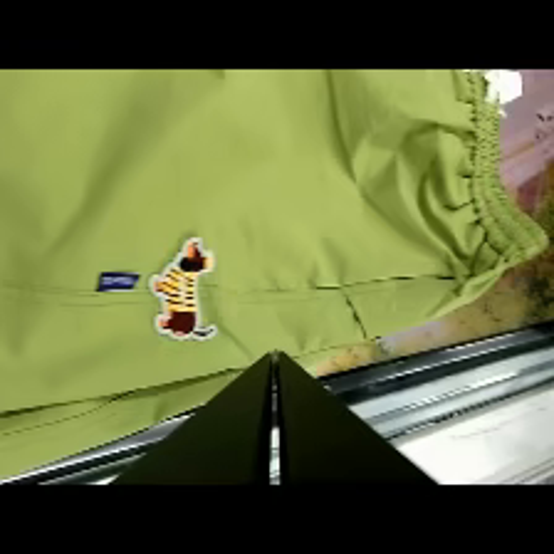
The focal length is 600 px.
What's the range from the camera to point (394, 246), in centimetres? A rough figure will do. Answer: Depth: 48 cm.
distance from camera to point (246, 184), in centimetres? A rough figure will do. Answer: 40 cm, roughly.
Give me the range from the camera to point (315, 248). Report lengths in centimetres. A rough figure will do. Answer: Approximately 44 cm.
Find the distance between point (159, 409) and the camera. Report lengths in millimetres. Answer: I'd say 377 mm.
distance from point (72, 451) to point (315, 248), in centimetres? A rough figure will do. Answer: Straight line: 21 cm.
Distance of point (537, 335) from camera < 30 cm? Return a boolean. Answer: False
